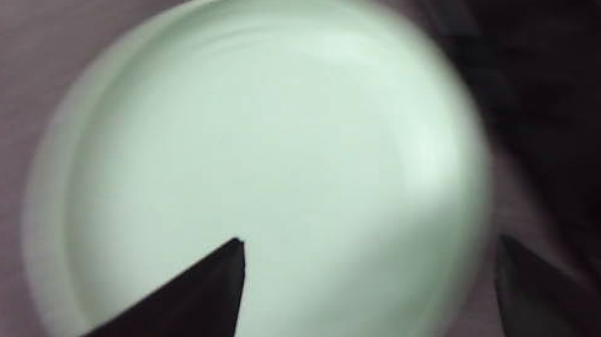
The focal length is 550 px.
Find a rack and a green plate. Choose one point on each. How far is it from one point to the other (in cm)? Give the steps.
Rack: pixel (556, 76), depth ≈ 32.3 cm
Green plate: pixel (261, 187), depth ≈ 28.4 cm
Offset in the image plane ≈ 17.4 cm
Depth offset = 32.3 - 28.4 = 3.9 cm
Distance = sqrt(offset in the image plane^2 + depth offset^2) = sqrt(17.4^2 + 3.9^2) = 17.8 cm
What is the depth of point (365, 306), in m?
0.28
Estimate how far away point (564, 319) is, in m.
0.09
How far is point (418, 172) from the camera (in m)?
0.31
